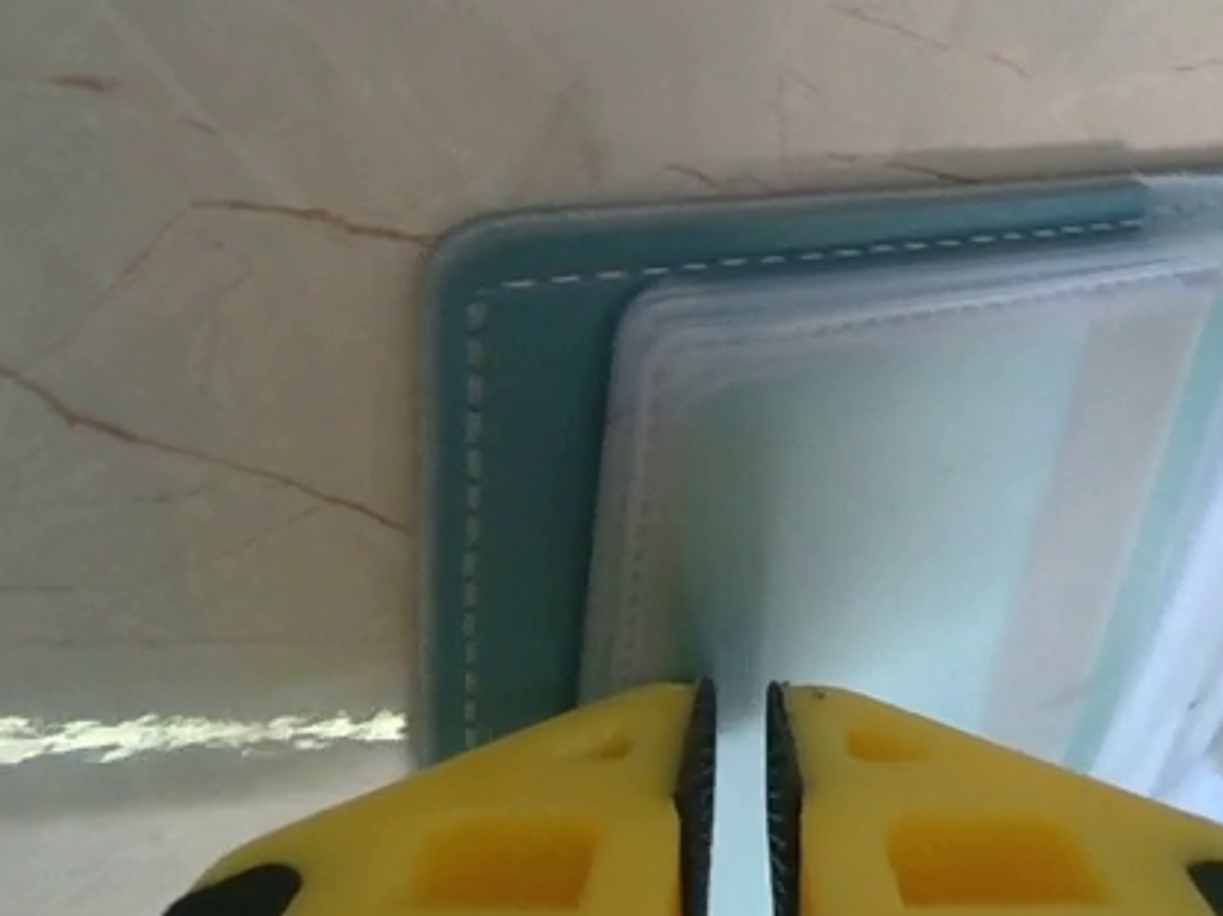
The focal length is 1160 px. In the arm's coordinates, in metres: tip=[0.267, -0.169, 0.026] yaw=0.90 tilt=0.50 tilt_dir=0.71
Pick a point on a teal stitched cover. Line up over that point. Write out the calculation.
Teal stitched cover: at (528, 290)
Spot straight below the gripper: (715, 704)
Error right in the picture ≈ -0.010 m
Error up in the picture ≈ 0.041 m
Picture right, in the arm's axes = (cos(yaw), sin(yaw)) = (cos(0.90), sin(0.90)) = (0.622, 0.783)
Picture up, in the arm's axes = (-sin(yaw), cos(yaw)) = (-0.783, 0.622)
Move = error right × picture right + error up × picture up = -0.010 × (0.622, 0.783) + 0.041 × (-0.783, 0.622) = (-0.038, 0.018) m
Target = tip + move = (0.267, -0.169) + (-0.038, 0.018) = (0.229, -0.151) m
Length of the move = √((-0.038)² + 0.018²) = 0.042 m
Already lined up (within 0.02 m)? 0.042 ≥ 0.02, so no
